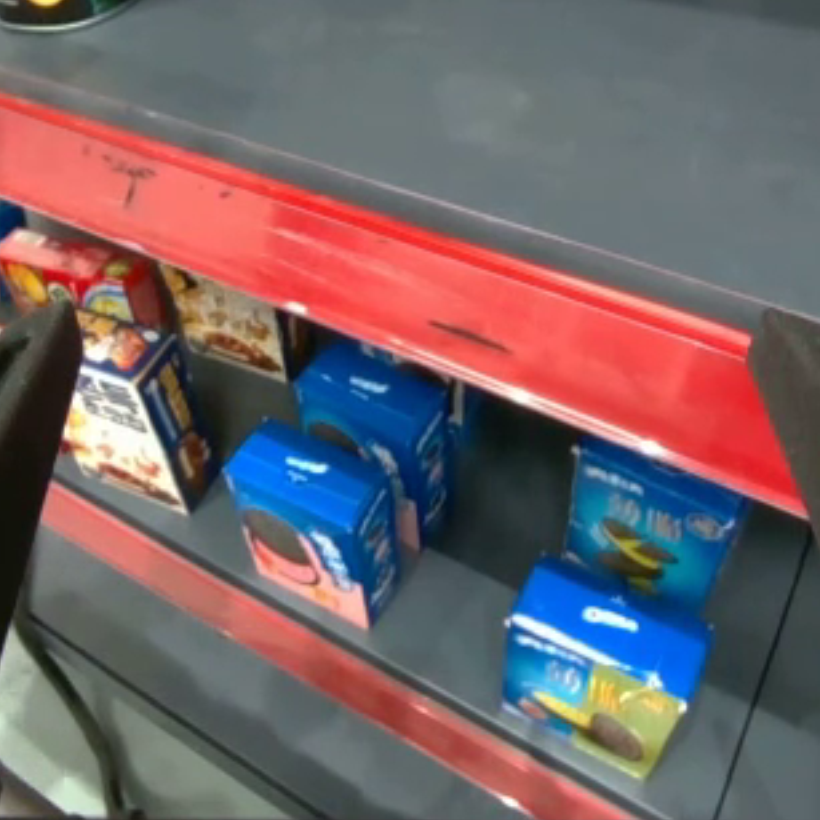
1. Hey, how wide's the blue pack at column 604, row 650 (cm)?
9.5
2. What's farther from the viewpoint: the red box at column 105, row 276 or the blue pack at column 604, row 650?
red box
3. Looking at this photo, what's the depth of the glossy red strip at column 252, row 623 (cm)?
62.8
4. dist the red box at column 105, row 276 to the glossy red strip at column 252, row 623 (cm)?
29.5
